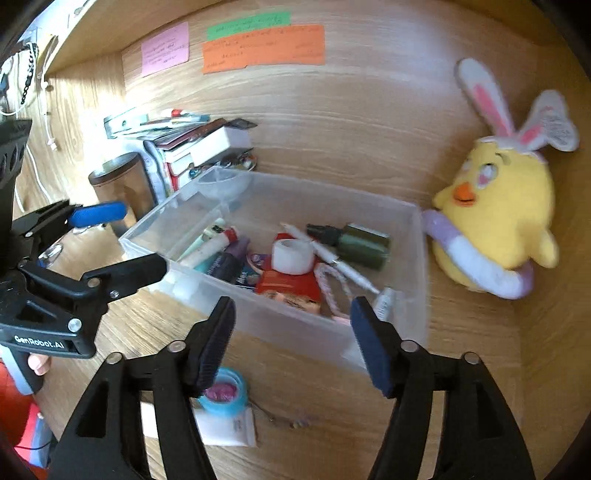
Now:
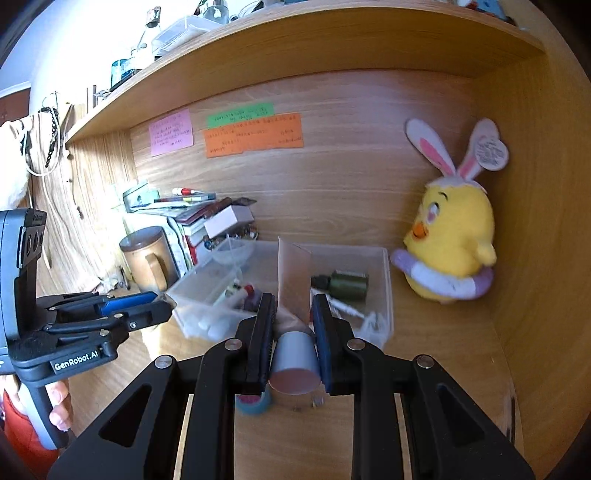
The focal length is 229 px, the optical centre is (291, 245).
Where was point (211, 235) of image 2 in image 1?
[197, 163]
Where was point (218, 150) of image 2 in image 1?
[217, 64]
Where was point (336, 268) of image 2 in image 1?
[350, 220]
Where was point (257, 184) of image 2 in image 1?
[260, 105]
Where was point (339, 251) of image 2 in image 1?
[356, 198]
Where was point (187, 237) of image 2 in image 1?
[168, 165]
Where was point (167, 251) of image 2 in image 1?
[143, 181]
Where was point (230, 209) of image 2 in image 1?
[222, 131]
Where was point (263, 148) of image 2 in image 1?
[272, 63]
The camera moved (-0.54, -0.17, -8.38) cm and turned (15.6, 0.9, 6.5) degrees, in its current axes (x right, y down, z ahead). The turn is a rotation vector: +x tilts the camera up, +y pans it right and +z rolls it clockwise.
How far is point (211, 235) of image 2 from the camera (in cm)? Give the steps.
Match in image 1: (197, 163)
Lens distortion: too large to triangulate
Depth by eye ≈ 41.6 cm
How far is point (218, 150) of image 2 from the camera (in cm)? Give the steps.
Match in image 1: (217, 64)
Lens distortion: too large to triangulate
Depth by eye ≈ 42.2 cm
